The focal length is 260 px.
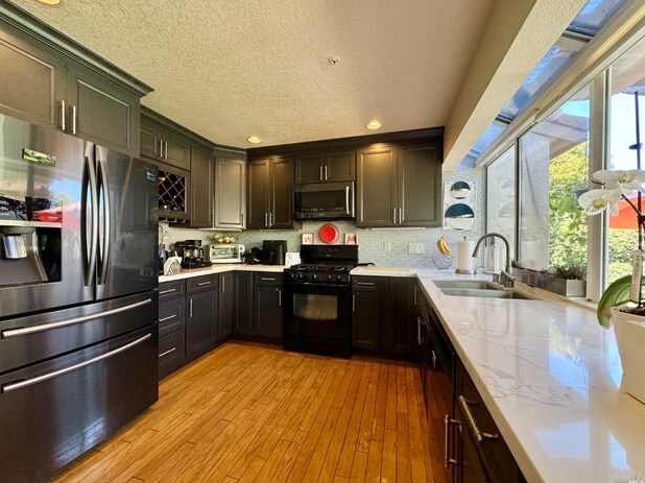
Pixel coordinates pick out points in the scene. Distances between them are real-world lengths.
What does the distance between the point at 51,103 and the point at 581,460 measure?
247 centimetres

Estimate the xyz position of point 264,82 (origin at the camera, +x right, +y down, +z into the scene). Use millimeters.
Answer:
(-427, -1159, 1916)

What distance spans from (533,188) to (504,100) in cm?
89

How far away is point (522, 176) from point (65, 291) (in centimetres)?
321

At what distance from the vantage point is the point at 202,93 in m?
2.06

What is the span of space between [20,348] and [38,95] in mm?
1318

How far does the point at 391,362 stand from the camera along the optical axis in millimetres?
2651

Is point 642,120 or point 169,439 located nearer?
point 642,120

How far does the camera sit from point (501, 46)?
1.19m

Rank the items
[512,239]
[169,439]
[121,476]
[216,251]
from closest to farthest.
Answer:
[121,476], [169,439], [512,239], [216,251]

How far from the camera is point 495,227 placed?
2.83 metres

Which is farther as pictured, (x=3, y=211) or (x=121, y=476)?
(x=121, y=476)

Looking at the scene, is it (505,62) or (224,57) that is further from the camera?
(224,57)

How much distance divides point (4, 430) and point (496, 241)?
11.5 feet

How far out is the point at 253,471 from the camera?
1.38 metres

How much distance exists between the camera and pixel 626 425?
0.49 meters

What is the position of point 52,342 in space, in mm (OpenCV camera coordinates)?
(-1326, 497, 1266)

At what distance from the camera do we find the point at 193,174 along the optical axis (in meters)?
2.89

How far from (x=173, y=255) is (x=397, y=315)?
2.45 metres

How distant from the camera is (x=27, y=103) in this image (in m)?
1.37

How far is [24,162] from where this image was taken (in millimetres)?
1183

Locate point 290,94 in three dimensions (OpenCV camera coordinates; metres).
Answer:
(-0.25, -1.16, 2.07)

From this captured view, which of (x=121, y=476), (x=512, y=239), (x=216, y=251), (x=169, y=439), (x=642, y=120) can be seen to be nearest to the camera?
(x=642, y=120)
